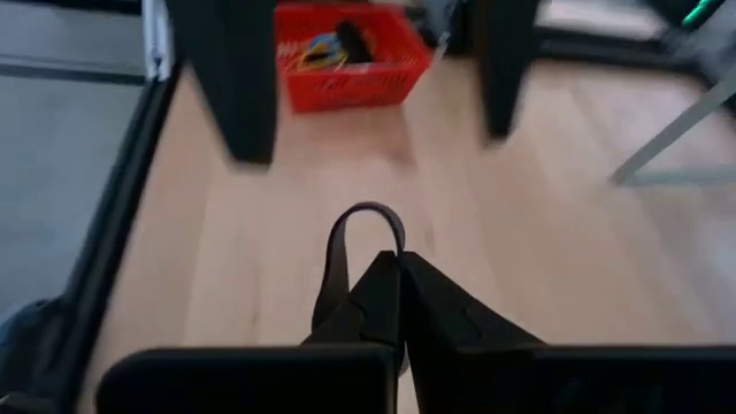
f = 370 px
Q1. Can you tell me whether the surface at (681,155) or the surface at (519,296) is closer to the camera?
A1. surface at (519,296)

Q2. I'd like the distance from the camera to the surface at (181,87). In centimeters, please.
A2. 37.5

Q3. Distance from the surface at (156,217) to the surface at (273,321)? In centimeters, please.
A3. 12.5

Q4. Tell me if the surface at (273,321) is farther away than the surface at (620,217). Answer yes or no.
A4. no

Q5. Would you say the surface at (156,217) or the surface at (474,228) is farther from the camera?
A5. surface at (474,228)

